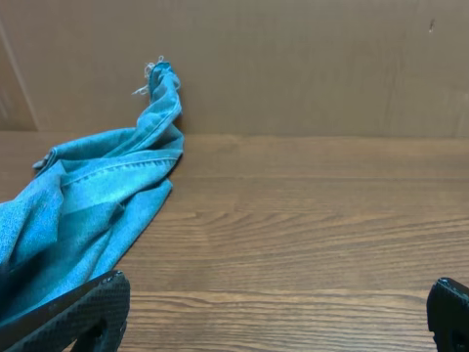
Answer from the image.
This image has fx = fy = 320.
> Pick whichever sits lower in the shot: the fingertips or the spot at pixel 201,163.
The fingertips.
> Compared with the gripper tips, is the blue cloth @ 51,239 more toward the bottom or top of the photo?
Top.
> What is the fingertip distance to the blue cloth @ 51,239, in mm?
Roughly 232 mm.
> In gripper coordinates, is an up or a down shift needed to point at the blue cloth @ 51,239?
Down.
